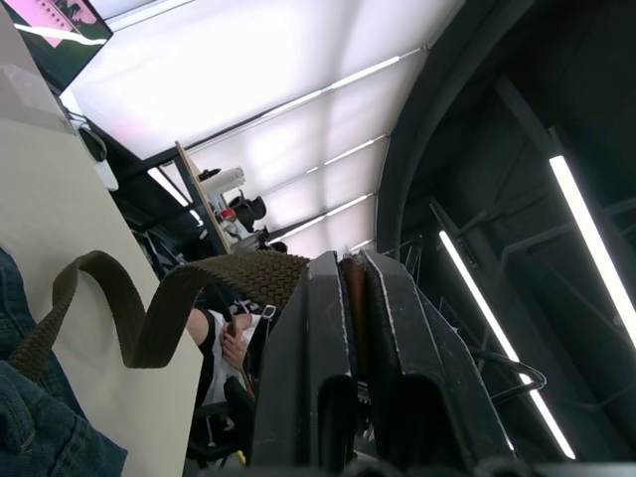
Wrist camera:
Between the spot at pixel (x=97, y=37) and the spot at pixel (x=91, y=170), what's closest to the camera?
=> The spot at pixel (x=91, y=170).
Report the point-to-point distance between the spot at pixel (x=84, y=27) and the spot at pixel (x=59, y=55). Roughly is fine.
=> Approx. 9 centimetres.
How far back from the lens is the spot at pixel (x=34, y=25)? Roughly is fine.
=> Approx. 86 centimetres.
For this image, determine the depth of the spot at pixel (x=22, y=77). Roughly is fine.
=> Approx. 48 centimetres.
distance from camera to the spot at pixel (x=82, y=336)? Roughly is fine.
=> Approx. 33 centimetres.
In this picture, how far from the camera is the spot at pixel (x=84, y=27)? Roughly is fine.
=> Approx. 96 centimetres.
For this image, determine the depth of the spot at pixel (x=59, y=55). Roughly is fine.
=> Approx. 95 centimetres.
